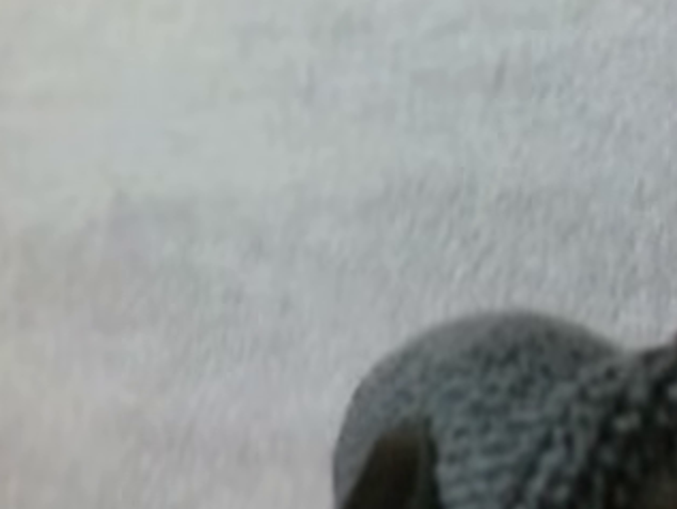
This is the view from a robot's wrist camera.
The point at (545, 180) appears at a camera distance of 455 mm.
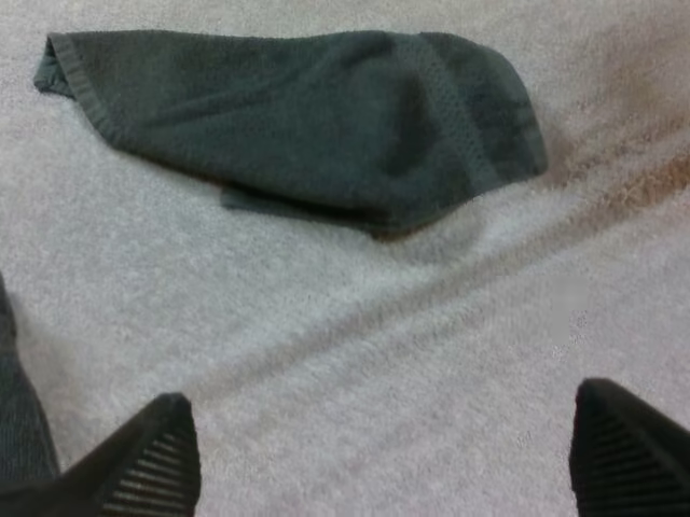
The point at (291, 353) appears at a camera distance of 382 mm.
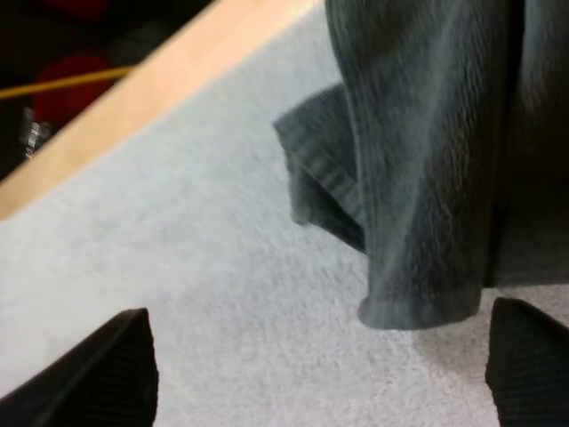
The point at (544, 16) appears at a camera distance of 187 mm.
